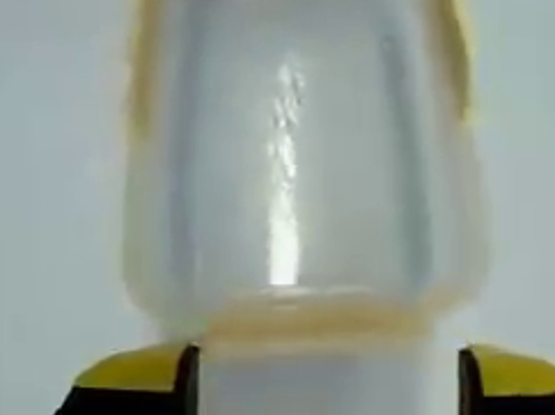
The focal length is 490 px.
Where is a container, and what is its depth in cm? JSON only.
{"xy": [292, 127], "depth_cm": 22.2}
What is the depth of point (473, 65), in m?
0.24
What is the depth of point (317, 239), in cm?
20.3
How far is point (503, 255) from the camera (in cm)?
20.6
